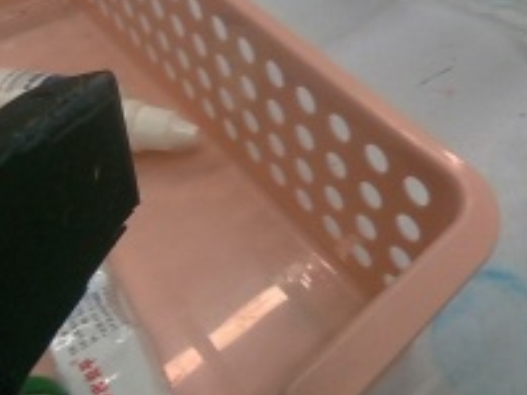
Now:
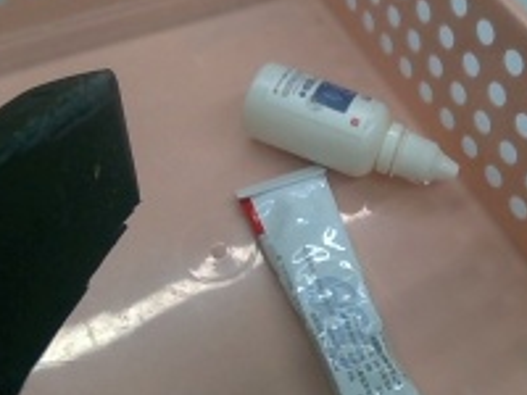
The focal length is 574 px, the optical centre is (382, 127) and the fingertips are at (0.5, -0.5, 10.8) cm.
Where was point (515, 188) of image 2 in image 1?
[245, 133]
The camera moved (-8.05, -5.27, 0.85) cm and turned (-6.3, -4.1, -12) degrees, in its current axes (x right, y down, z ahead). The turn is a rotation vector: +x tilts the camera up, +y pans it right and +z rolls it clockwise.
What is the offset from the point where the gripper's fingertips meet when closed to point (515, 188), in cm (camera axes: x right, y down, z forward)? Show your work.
In image 1: (245, 133)
Lens distortion: small
Without the rotation = (245, 133) rotated by (6.3, 4.1, 12) degrees = (295, 46)
Shift in x = 295 - 515 = -220 px
Pixels from centre = 295 - 382 = -87 px
Depth = (focal length * move right - pixels from centre * move ahead) / shift = (574 * (-8.05) - (-87) * 0.85) / (-220) = (-4620.7 - (-73.95)) / (-220) = -4546.75 / (-220) = 20.7 cm
Right of the camera = (x - centre x) * depth / focal length = (515 - 382) * 20.7 / 574 = 4.8 cm
Down from the camera = (y - centre y) * depth / focal length = (188 - 127) * 20.7 / 574 = 2.2 cm
From the fingertips = (right, down, depth) - fingertips = (4.8, 2.2, 20.7) - (0.5, -0.5, 10.8) = (4.3, 2.7, 9.9) cm
If I closed now, would that point be between the fingertips? no
